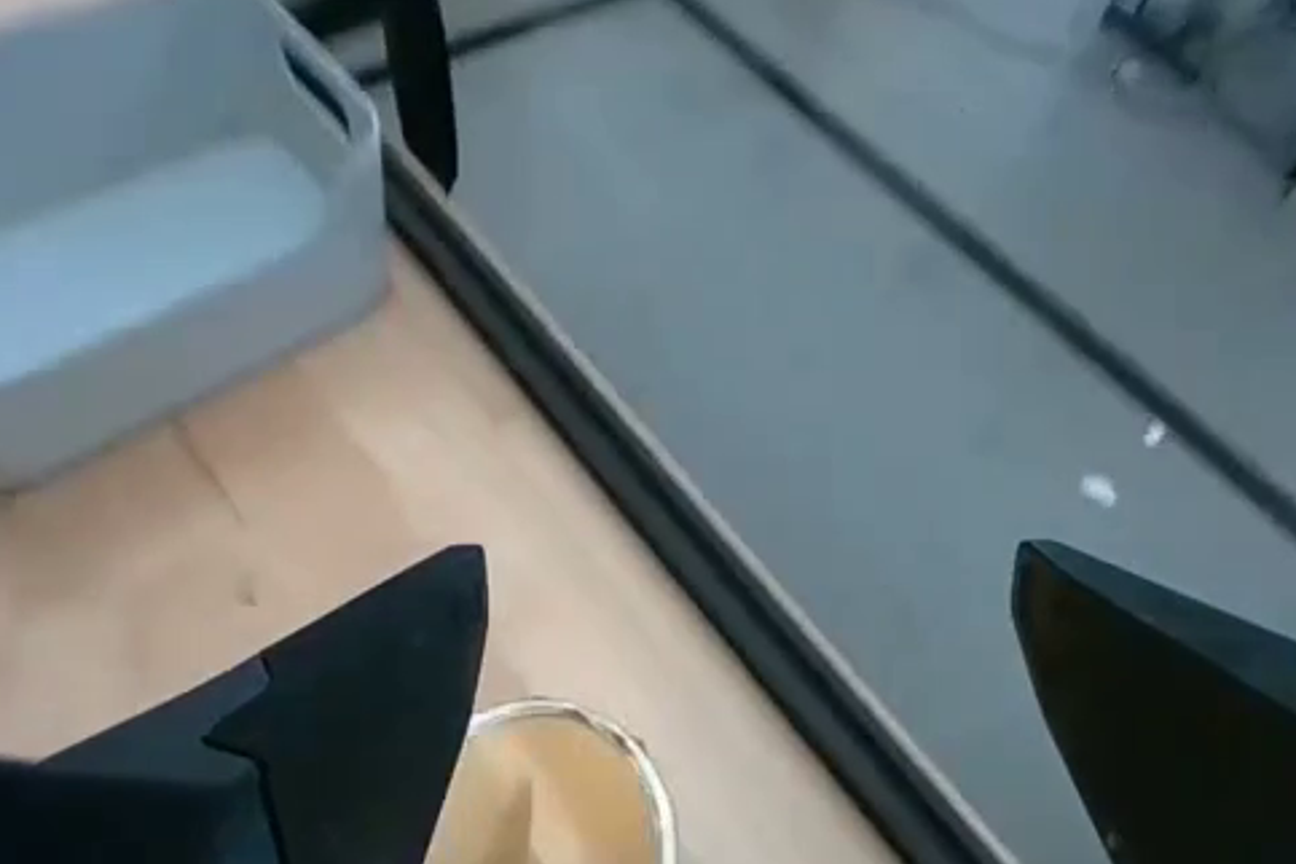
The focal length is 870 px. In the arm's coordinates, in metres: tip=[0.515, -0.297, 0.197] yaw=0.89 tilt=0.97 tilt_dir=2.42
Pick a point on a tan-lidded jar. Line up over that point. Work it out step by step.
Tan-lidded jar: pixel (562, 798)
Where the gripper would land: (661, 845)
Offset right in the image ≈ -0.026 m
Offset up in the image ≈ -0.007 m, ignoring height (the point only appears above the landing spot because of the viewpoint)
Image right, in the arm's axes = (cos(yaw), sin(yaw)) = (cos(0.89), sin(0.89)) = (0.629, 0.777)
Image up, in the arm's axes = (-sin(yaw), cos(yaw)) = (-0.777, 0.629)
Move = offset right * image right + offset up * image up = -0.026 * (0.629, 0.777) + (-0.007) * (-0.777, 0.629) = (-0.011, -0.025) m
Goal = tip + move = (0.515, -0.297) + (-0.011, -0.025) = (0.504, -0.322) m
Distance to move = sqrt((-0.011)^2 + (-0.025)^2) = 0.027 m
Lined up to begin with (within 0.02 m)? 0.027 >= 0.02, so no
